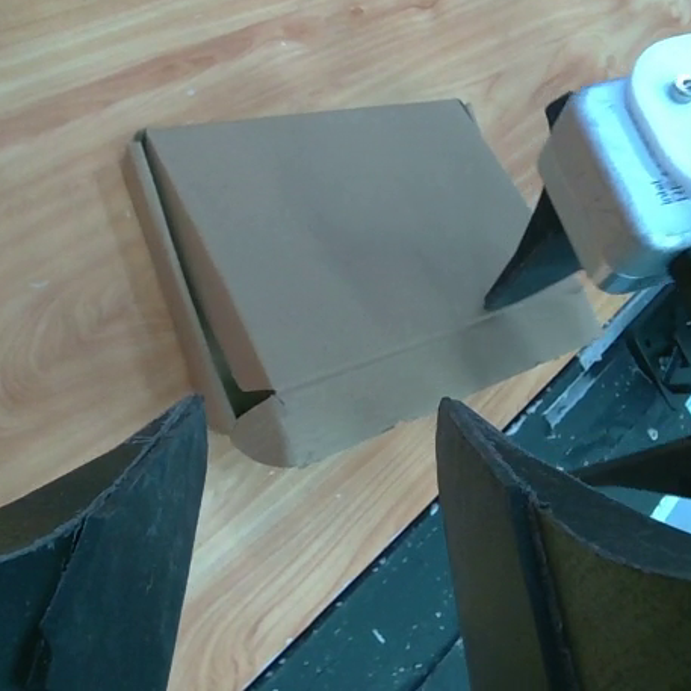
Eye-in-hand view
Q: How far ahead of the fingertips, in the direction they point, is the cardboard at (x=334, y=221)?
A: It's 14.4 cm.
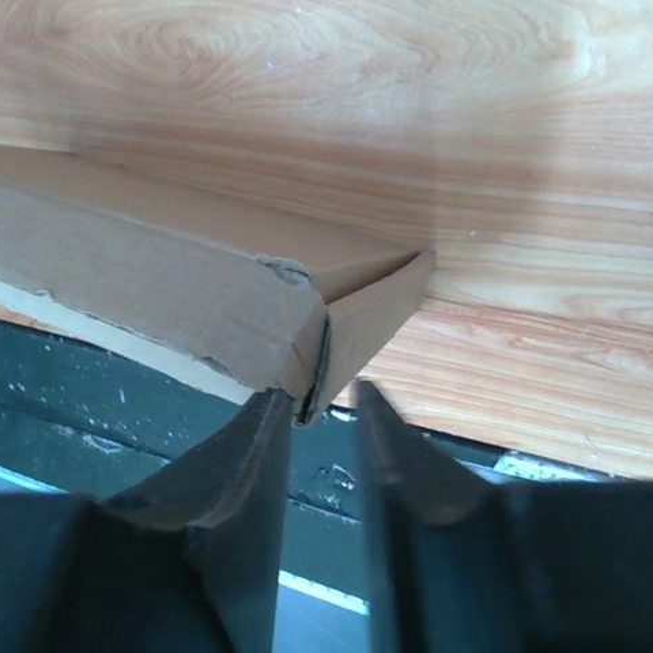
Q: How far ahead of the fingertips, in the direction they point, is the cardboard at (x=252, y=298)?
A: It's 1.3 cm.
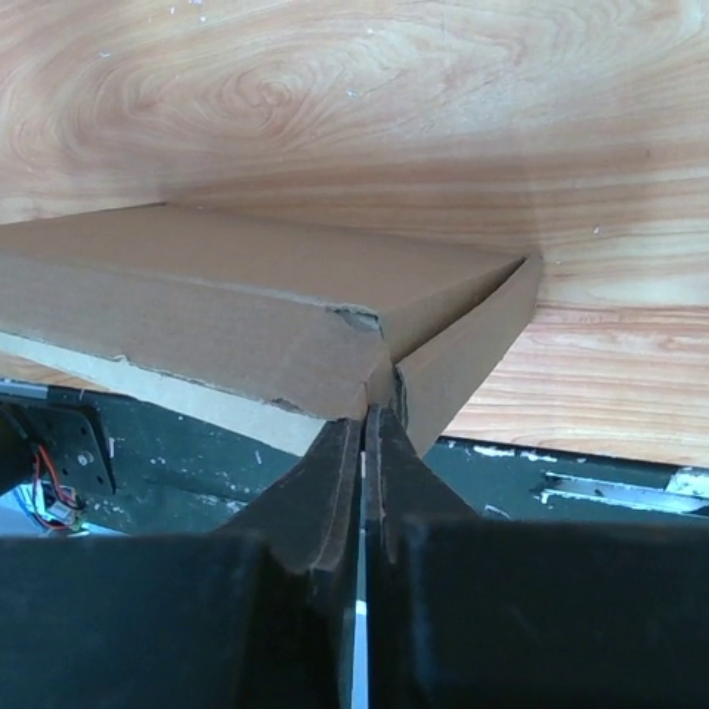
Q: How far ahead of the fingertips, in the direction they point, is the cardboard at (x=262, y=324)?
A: It's 3.0 cm.
